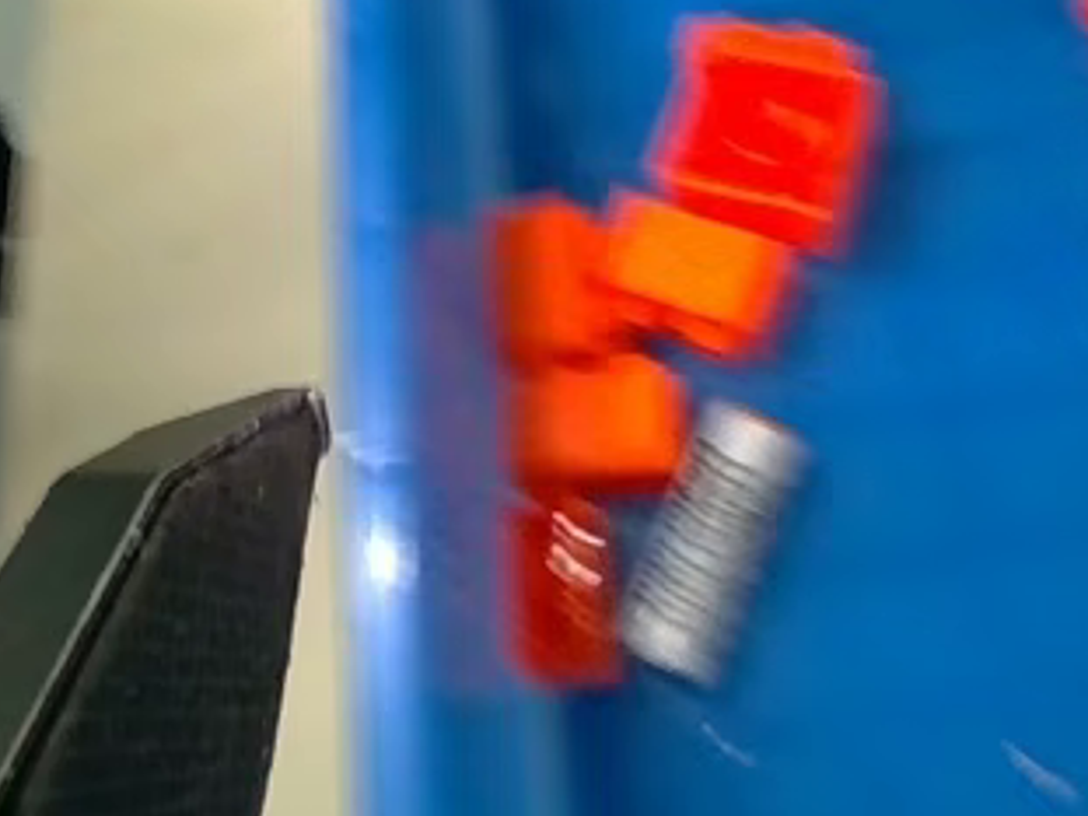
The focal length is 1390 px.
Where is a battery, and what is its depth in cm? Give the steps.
Position in the image: (683, 600)
Opposite edges: (660, 665), (759, 418)
Apparent size = √((759 - 660)² + (665 - 418)²) = 266 px
Physical size ≈ 4.5 cm
Distance from the camera = focal length · physical size / apparent size = 1390 · 4.5 / 266 = 23.5 cm
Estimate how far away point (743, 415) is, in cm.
24.3
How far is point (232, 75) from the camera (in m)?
0.32
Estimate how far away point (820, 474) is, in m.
0.24
